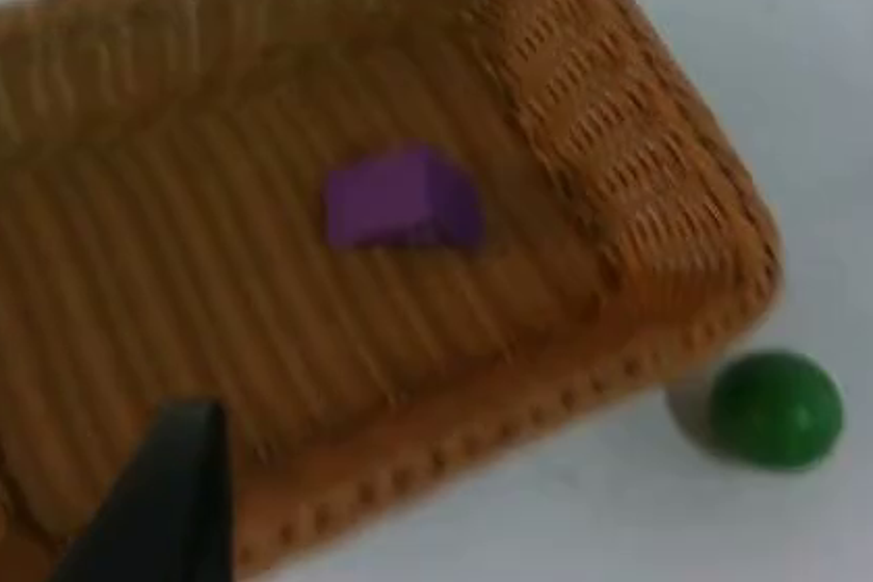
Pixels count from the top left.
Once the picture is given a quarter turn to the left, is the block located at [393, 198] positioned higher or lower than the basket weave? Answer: Higher
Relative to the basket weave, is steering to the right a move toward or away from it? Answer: Away from
